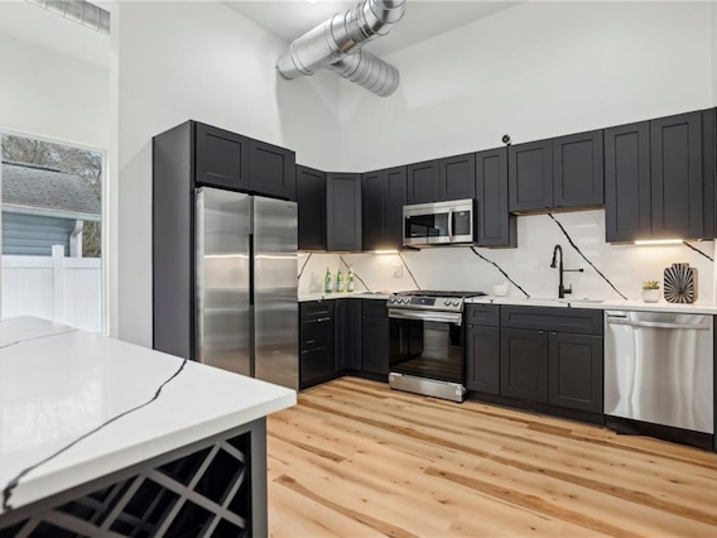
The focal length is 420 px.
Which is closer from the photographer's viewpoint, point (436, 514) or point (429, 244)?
point (436, 514)

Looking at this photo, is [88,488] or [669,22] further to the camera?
[669,22]

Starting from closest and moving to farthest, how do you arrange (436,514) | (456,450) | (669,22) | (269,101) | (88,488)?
(88,488)
(436,514)
(456,450)
(669,22)
(269,101)

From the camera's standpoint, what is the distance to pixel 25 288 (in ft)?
13.7

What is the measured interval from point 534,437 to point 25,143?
207 inches

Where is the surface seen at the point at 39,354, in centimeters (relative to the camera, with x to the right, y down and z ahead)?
(-104, 28, 141)

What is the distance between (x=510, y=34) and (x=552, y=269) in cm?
240

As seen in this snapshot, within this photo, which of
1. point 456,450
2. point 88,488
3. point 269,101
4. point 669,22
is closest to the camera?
point 88,488

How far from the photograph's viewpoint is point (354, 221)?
4.71 m

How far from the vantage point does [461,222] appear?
3960mm

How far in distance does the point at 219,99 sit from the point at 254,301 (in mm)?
2018

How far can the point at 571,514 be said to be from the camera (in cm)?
198

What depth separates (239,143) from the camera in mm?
3498

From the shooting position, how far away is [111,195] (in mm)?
3374

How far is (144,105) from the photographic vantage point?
11.4 feet

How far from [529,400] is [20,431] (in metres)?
3.41

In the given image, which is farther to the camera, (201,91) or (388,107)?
(388,107)

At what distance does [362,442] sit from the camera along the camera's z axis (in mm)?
2884

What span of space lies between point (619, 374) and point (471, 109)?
2.92 metres

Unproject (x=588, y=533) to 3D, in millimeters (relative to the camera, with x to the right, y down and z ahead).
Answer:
(1043, 1196, 1834)

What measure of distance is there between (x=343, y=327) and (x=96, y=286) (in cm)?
268

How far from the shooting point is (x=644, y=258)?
3.33 meters

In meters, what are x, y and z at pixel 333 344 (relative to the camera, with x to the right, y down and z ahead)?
(-0.26, 0.80, 4.46)
